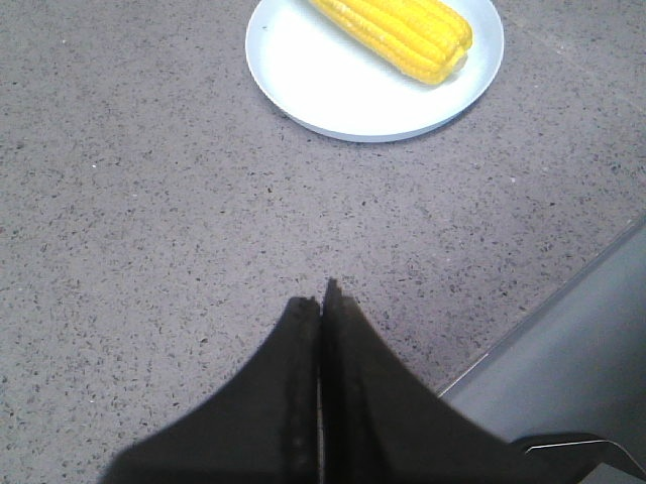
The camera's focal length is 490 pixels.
> What's nearer the camera in this picture, the surface at column 586, row 203 or the surface at column 37, row 434?
The surface at column 37, row 434
> distance from camera to the surface at column 568, row 26? Round it. Write numbers in words.
Thirty-eight centimetres
> Find the distance between the surface at column 130, row 403 and the camera. Round it. Write numbers in words.
Twenty-six centimetres
